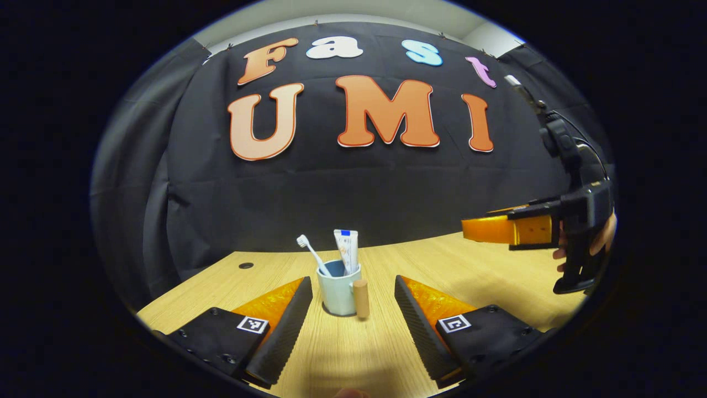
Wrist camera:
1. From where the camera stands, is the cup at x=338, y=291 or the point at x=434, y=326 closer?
point at x=434, y=326
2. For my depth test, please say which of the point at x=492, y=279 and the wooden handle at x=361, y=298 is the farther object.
point at x=492, y=279
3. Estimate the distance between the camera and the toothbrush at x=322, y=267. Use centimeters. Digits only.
30.0
